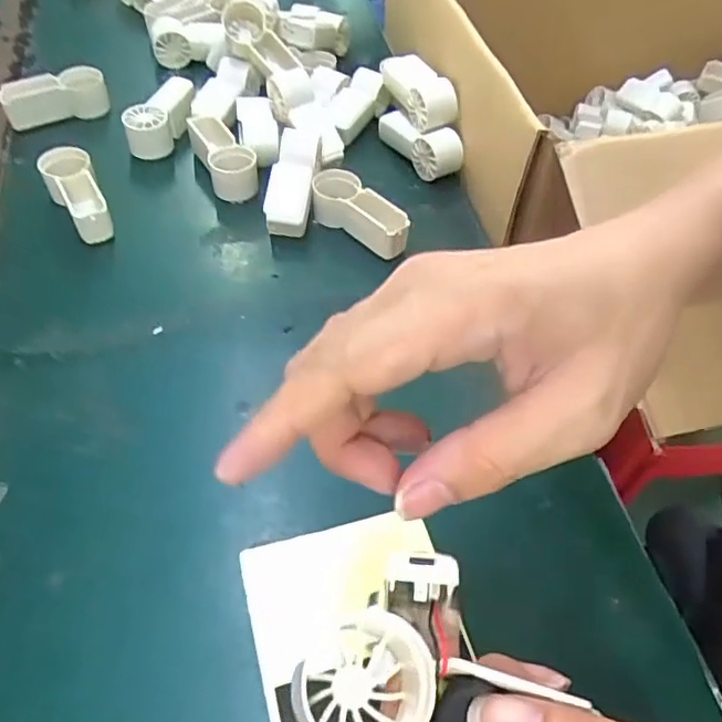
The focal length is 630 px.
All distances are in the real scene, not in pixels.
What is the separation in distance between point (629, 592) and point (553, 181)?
11.07 inches

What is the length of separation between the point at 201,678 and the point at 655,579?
0.254 metres

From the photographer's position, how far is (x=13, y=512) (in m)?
0.365

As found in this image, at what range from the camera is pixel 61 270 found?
49.6cm

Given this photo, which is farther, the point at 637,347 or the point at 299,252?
the point at 299,252

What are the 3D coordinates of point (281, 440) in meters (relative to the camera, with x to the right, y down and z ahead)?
(-0.022, 0.022, 0.177)

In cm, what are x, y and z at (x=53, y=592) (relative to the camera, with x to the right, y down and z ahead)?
(-16.6, 12.5, 33.9)

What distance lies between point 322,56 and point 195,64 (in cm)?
14.2

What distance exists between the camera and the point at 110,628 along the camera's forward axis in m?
0.330

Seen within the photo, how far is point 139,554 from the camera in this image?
1.155ft

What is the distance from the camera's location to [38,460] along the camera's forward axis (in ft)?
1.285

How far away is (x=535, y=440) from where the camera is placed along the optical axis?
0.185 meters

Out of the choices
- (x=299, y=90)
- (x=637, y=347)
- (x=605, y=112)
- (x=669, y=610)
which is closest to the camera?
(x=637, y=347)

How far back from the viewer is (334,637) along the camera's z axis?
0.320m

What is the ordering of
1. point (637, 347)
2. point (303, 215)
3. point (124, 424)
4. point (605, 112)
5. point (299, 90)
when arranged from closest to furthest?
1. point (637, 347)
2. point (124, 424)
3. point (303, 215)
4. point (299, 90)
5. point (605, 112)

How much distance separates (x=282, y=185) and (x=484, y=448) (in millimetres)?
386

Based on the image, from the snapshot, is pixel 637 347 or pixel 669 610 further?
pixel 669 610

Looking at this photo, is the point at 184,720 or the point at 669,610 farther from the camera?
the point at 669,610

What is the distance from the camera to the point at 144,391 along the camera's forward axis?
1.387ft

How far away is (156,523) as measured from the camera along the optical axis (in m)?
0.362

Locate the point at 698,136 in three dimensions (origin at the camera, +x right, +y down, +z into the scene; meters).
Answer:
(0.235, -0.156, 0.441)

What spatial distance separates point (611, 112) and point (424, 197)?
47.5cm

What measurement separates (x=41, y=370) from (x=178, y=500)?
5.84 inches
